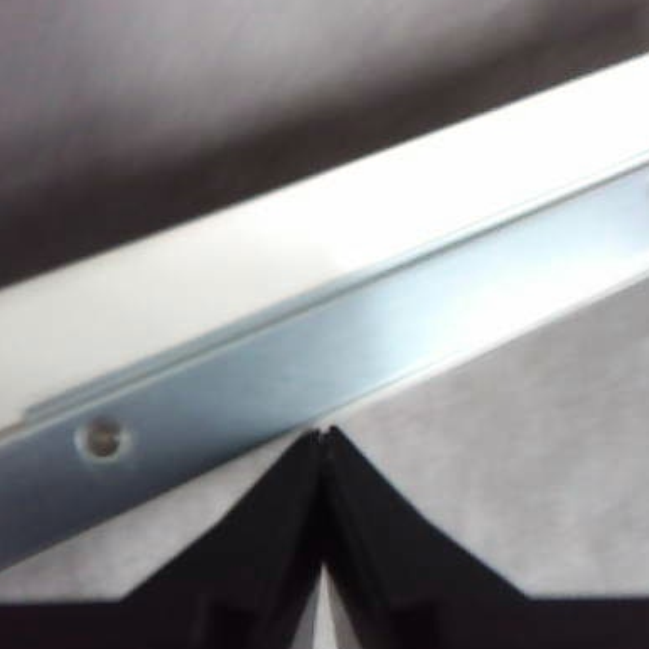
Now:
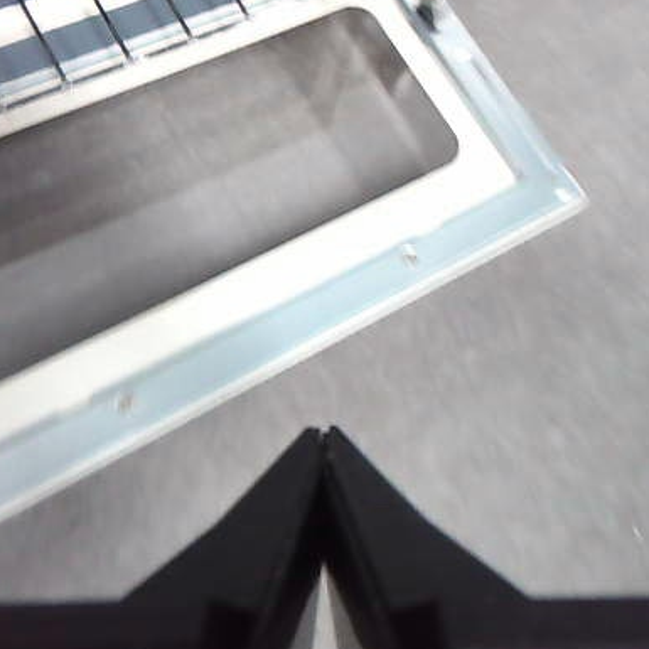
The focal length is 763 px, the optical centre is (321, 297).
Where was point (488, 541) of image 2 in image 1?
out of view
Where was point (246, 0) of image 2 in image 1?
out of view
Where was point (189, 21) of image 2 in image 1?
out of view
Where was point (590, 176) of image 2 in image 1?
out of view
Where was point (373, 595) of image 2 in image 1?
on the gripper
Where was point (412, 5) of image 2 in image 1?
out of view
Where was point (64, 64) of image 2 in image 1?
out of view
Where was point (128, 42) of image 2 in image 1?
out of view
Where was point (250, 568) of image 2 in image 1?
on the gripper
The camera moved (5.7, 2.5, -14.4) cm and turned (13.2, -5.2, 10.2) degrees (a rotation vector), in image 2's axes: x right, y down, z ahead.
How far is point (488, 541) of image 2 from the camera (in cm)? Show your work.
In image 1: out of view, so can't triangulate
Depth by eye ~ 31.6 cm
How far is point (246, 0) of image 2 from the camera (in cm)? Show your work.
In image 1: out of view, so can't triangulate
Depth by eye ~ 33.0 cm
